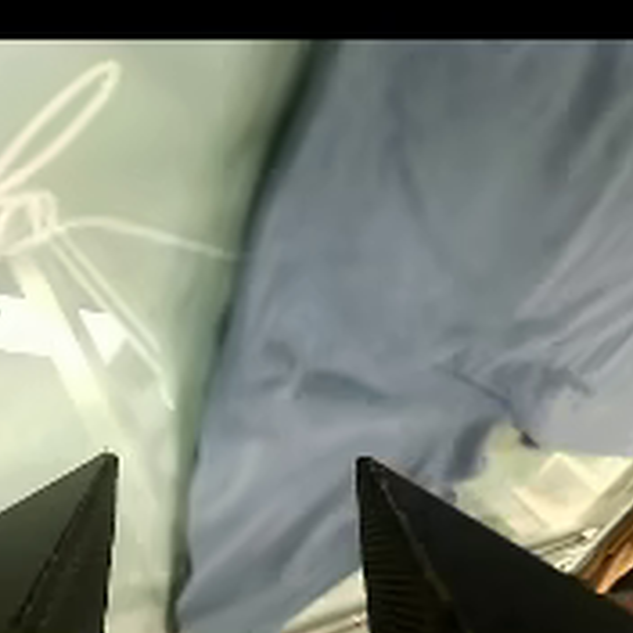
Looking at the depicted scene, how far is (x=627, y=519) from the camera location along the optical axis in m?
1.02

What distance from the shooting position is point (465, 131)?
244 millimetres

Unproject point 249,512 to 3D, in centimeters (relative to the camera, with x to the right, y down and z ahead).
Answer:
(-2.4, 7.1, 31.1)

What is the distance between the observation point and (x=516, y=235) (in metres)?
0.31

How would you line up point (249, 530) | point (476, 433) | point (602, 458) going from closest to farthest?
point (249, 530), point (476, 433), point (602, 458)

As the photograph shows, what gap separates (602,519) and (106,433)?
798 millimetres

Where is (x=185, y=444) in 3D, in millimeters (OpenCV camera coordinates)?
(-38, 37, 248)

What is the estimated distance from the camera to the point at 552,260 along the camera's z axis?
347 mm

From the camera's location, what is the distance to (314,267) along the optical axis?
234 millimetres

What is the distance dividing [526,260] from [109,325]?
187 mm

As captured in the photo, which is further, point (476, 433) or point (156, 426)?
point (476, 433)

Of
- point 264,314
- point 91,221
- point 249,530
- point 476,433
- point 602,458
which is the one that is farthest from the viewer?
point 602,458

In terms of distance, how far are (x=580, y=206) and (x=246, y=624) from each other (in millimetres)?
233

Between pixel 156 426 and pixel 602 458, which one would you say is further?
pixel 602 458

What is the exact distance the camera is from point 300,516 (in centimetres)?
34.7

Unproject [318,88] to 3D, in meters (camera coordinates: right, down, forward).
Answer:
(0.000, -0.050, 0.191)

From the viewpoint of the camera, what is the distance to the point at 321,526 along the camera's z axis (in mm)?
373

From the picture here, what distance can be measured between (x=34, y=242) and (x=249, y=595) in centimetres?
24.8

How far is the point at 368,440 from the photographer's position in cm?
34.1

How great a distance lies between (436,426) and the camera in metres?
0.39

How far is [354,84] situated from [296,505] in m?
0.19

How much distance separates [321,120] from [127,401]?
0.276 ft

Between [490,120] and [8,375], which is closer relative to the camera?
[8,375]
